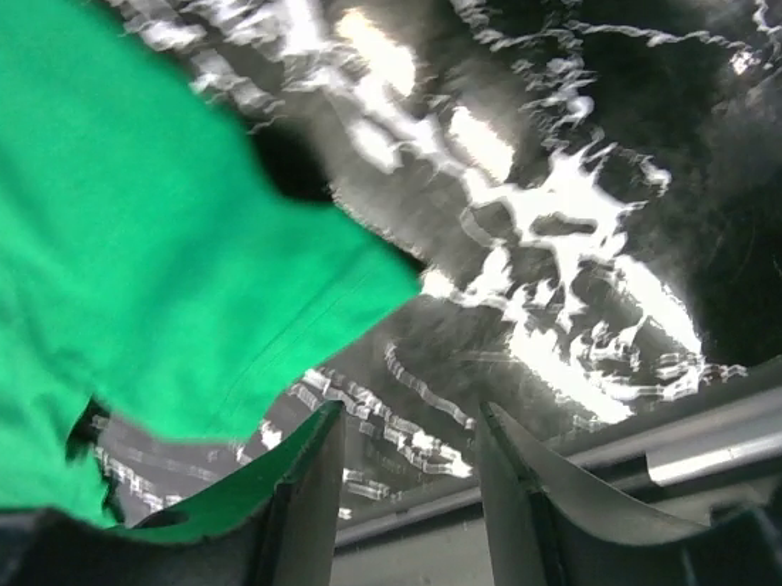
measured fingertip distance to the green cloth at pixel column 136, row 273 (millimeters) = 111
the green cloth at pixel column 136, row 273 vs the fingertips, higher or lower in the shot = higher
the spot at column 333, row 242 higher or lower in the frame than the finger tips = higher
